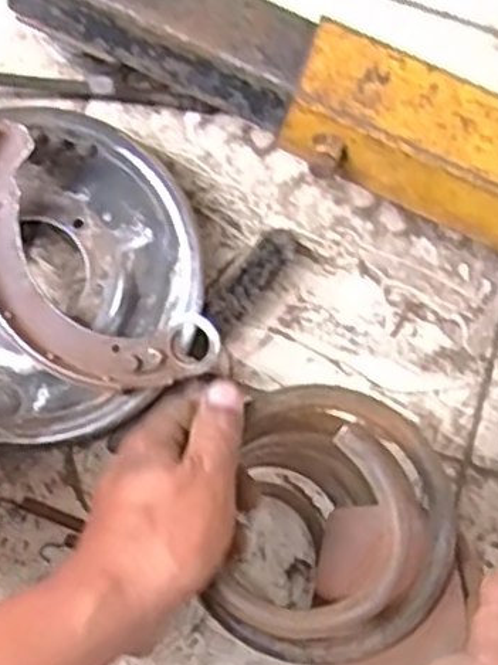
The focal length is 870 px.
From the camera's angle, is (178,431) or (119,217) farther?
(119,217)

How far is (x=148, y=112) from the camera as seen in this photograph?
2.560 feet

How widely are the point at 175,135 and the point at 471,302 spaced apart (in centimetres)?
29.3

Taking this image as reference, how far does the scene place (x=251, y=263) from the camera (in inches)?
27.92

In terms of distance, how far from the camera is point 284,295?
29.32 inches

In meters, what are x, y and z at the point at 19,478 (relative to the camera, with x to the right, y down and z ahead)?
(-0.184, 0.117, 0.680)

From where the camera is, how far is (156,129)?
2.552ft

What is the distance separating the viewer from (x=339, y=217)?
0.777 meters

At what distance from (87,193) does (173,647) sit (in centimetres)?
36.6

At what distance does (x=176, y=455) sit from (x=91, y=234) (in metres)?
0.359

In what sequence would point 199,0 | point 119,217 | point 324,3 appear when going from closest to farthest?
point 199,0, point 119,217, point 324,3

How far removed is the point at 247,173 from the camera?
77.9 centimetres

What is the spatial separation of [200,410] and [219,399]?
10 millimetres

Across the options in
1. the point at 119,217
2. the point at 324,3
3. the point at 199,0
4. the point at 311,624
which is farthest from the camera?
the point at 324,3

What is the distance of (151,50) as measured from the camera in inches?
25.77

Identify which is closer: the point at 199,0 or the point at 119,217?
the point at 199,0

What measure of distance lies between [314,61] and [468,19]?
0.294m

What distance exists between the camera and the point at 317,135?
25.18 inches

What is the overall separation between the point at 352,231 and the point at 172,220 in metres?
0.166

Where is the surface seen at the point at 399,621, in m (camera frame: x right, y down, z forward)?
(0.074, 0.143, 0.431)

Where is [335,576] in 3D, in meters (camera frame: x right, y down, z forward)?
(0.044, 0.124, 0.444)

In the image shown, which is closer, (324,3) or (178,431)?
(178,431)

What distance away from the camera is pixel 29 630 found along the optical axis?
307 mm
